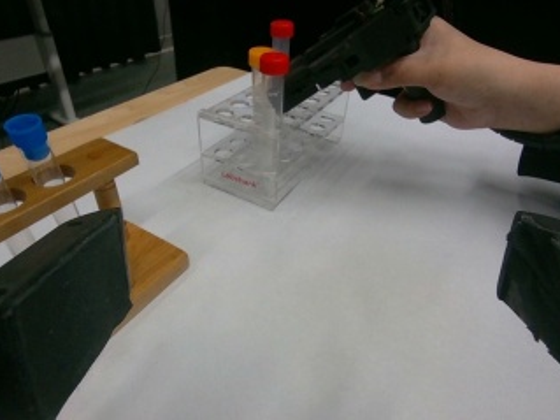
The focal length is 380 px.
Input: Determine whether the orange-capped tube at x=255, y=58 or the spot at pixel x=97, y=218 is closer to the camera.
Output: spot at pixel x=97, y=218
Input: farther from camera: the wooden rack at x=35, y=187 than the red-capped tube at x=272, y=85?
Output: no
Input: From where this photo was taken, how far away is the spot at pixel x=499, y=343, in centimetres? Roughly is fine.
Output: 24
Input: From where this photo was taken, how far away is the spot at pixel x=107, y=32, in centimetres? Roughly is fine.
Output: 217
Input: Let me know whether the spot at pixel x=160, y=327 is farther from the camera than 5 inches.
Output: yes
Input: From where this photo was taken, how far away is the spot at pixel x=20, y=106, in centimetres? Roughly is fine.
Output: 182
